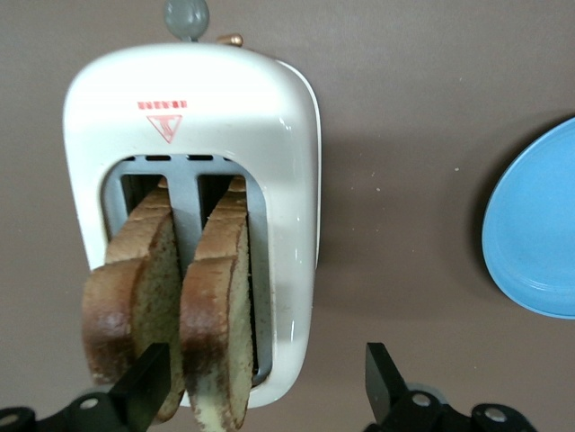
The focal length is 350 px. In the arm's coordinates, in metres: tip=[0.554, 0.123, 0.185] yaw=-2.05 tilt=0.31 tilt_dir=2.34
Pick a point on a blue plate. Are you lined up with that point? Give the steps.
Blue plate: pixel (530, 216)
Going straight down, the gripper lands at: (277, 308)
Gap right in the image ≈ 0.216 m
Gap up in the image ≈ -0.002 m
Image right, in the arm's axes = (cos(yaw), sin(yaw)) = (cos(-2.05), sin(-2.05)) = (-0.461, -0.887)
Image up, in the arm's axes = (-sin(yaw), cos(yaw)) = (0.887, -0.461)
Move = gap right * image right + gap up * image up = 0.216 * (-0.461, -0.887) + (-0.002) * (0.887, -0.461) = (-0.101, -0.191) m
Target = tip + move = (0.554, 0.123) + (-0.101, -0.191) = (0.453, -0.068) m
Distance to move = sqrt((-0.101)^2 + (-0.191)^2) = 0.216 m
Lined up (within 0.02 m)? 0.216 >= 0.02, so no
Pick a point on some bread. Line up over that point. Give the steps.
Bread: pixel (130, 303)
Going straight down, the gripper lands at: (277, 308)
Gap right in the image ≈ -0.052 m
Gap up in the image ≈ 0.037 m
Image right, in the arm's axes = (cos(yaw), sin(yaw)) = (cos(-2.05), sin(-2.05)) = (-0.461, -0.887)
Image up, in the arm's axes = (-sin(yaw), cos(yaw)) = (0.887, -0.461)
Move = gap right * image right + gap up * image up = -0.052 * (-0.461, -0.887) + 0.037 * (0.887, -0.461) = (0.057, 0.029) m
Target = tip + move = (0.554, 0.123) + (0.057, 0.029) = (0.611, 0.152) m
Distance to move = sqrt(0.057^2 + 0.029^2) = 0.064 m
Lined up to begin with (within 0.02 m)? 0.064 >= 0.02, so no
